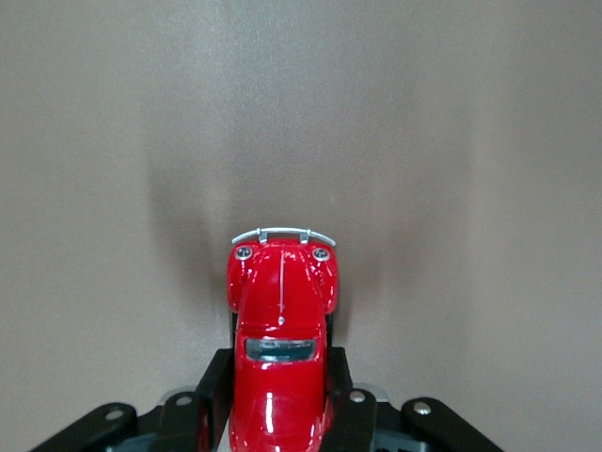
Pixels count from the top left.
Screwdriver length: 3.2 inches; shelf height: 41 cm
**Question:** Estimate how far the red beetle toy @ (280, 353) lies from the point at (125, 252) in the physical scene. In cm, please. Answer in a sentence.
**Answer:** The distance is about 7.9 cm.

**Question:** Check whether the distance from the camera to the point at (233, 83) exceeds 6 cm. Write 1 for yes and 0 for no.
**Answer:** 1

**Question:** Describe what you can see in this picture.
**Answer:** A shiny red toy car with a silver bumper sits between two black gripper fingers at the bottom of the view. Behind it is a plain greyish surface with soft shadows and faint reflections. Nothing else is in view.

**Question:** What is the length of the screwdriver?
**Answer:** The screwdriver is 3.2 inches long.

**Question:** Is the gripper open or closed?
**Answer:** Closed around the toy

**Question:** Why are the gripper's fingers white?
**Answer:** The gripper's fingers are black, not white.

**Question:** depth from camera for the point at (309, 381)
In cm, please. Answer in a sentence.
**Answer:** The point at (309, 381) sits about 13.5 cm away.

